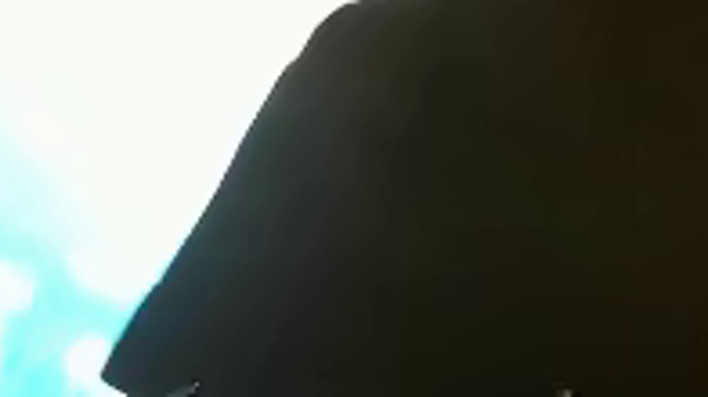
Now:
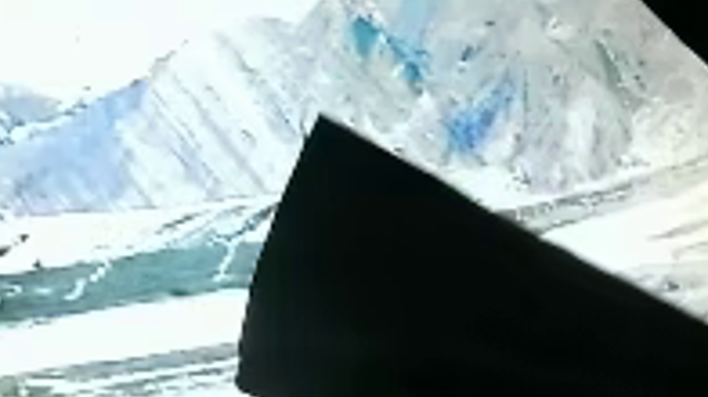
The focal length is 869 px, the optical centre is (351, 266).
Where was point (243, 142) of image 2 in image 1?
out of view
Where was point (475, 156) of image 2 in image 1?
out of view
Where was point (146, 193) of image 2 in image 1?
out of view
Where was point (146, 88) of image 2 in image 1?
out of view
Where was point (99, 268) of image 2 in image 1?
out of view
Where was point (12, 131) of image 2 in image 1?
out of view
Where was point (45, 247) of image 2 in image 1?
out of view
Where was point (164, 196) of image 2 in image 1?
out of view
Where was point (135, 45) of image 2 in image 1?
out of view
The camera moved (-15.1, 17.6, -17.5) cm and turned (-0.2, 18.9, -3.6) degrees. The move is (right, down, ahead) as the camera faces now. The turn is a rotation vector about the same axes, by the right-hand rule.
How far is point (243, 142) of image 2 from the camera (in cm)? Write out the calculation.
Same point in image 1: out of view, so can't triangulate
Estimated depth ≈ 33.7 cm
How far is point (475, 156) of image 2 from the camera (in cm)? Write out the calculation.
Same point in image 1: out of view, so can't triangulate
Estimated depth ≈ 36.1 cm
